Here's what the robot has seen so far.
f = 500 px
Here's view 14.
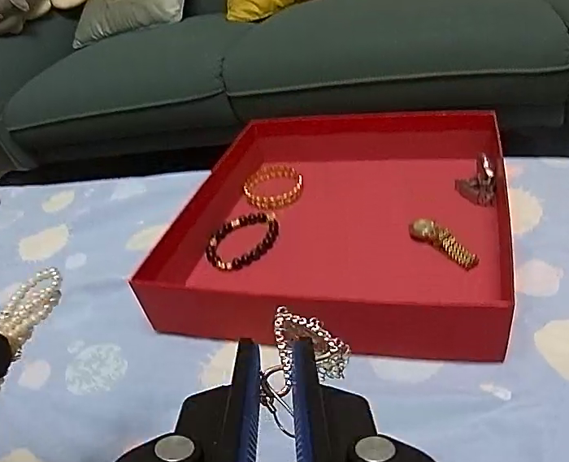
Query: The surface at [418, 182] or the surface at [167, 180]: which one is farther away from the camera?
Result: the surface at [167, 180]
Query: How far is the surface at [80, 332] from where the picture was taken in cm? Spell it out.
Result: thirty-seven centimetres
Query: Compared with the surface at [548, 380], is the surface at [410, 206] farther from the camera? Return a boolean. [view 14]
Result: true
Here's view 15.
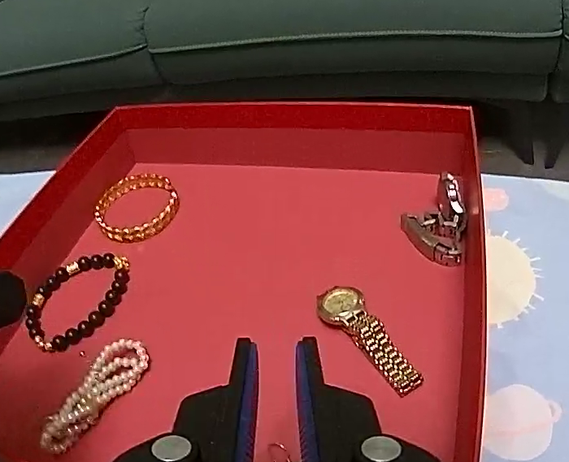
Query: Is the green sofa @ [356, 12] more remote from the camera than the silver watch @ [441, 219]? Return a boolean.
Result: true
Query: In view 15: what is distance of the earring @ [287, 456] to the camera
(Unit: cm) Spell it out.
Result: nineteen centimetres
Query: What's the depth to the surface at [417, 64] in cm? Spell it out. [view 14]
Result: eighty-seven centimetres
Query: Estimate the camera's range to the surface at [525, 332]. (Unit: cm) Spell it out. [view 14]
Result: twenty-eight centimetres
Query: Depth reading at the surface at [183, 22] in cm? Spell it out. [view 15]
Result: seventy-nine centimetres
